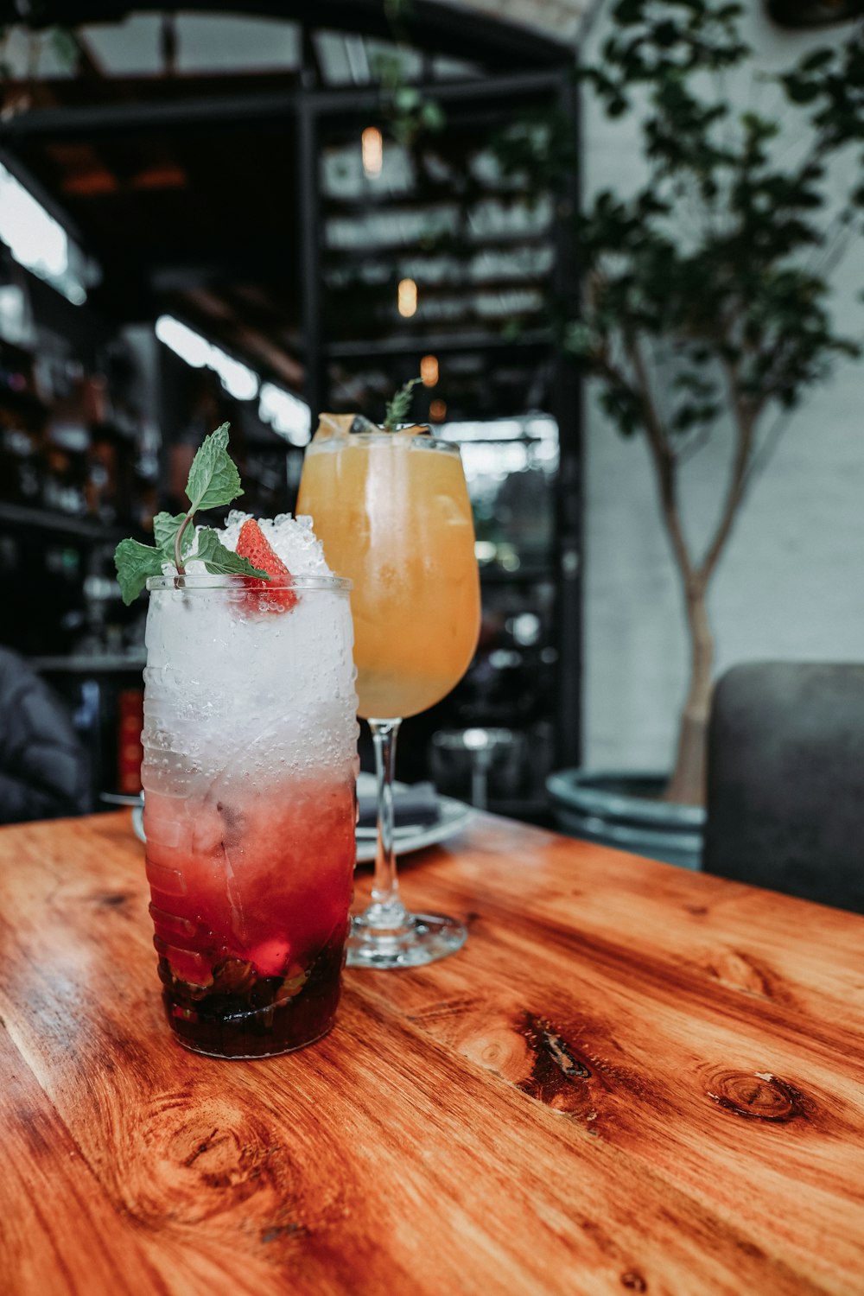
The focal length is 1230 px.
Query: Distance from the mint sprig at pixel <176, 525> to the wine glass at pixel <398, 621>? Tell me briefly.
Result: Straight line: 13.2 centimeters.
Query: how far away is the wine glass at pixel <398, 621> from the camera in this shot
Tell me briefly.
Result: Estimated at 49.9 centimeters.
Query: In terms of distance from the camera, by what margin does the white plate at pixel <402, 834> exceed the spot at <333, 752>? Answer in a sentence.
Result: The white plate at pixel <402, 834> is farther by 19.2 centimeters.
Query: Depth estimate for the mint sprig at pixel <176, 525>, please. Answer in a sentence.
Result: The mint sprig at pixel <176, 525> sits about 38.9 centimeters away.
